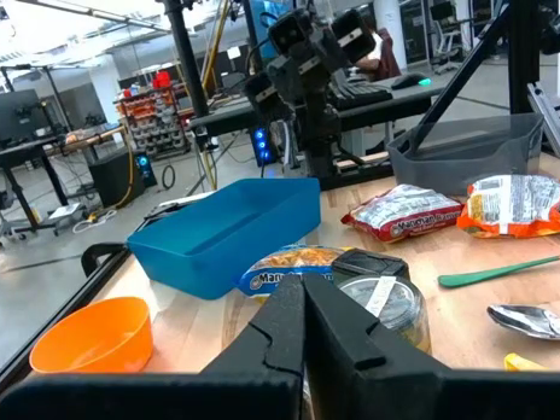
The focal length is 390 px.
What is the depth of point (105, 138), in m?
4.487
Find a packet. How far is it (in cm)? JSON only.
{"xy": [515, 206], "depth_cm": 43.1}
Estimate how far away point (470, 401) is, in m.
0.035
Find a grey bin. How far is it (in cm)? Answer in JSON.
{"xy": [461, 162], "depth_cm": 54.3}
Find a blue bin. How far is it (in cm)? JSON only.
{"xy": [209, 233], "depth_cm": 66.4}
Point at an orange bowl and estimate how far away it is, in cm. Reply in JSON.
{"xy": [97, 342], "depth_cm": 43.8}
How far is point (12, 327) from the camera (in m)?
2.506
